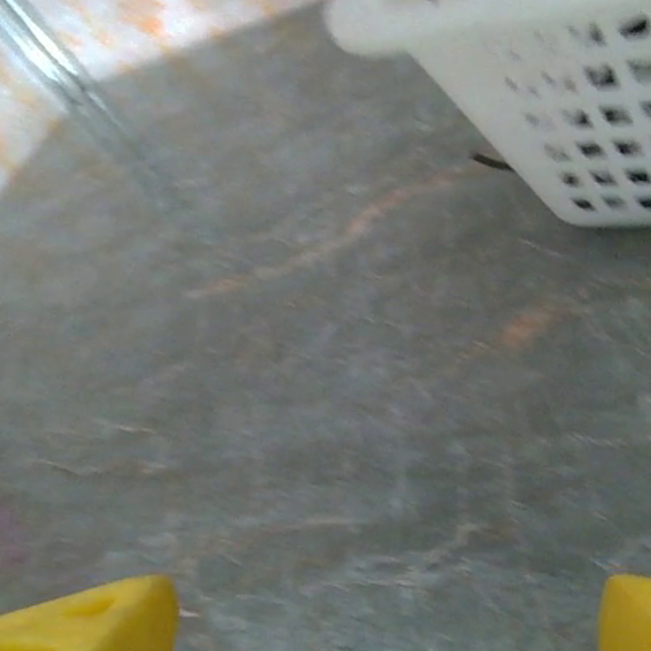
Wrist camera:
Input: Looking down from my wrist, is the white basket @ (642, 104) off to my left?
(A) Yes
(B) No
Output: B
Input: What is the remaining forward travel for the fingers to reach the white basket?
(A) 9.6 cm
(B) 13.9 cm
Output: A
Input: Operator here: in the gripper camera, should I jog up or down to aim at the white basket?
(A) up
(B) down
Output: A
